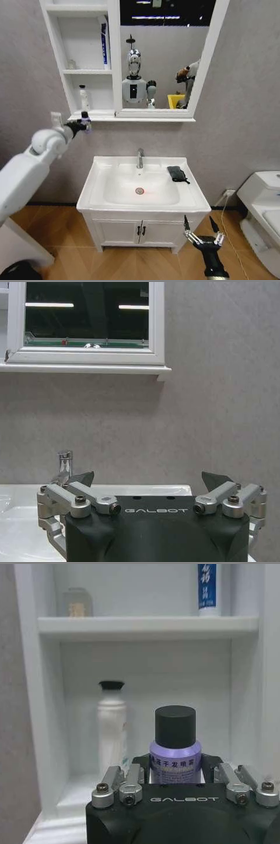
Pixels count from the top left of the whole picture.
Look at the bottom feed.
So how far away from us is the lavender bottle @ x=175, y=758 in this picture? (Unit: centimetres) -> 18.8 centimetres
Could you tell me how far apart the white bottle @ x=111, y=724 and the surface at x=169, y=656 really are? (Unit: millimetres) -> 137 millimetres
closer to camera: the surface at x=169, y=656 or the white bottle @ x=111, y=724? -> The white bottle @ x=111, y=724
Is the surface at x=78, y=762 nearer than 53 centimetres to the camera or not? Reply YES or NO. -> YES
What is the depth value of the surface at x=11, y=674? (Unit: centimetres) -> 36.4 centimetres
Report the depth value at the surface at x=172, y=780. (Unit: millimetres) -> 193 millimetres
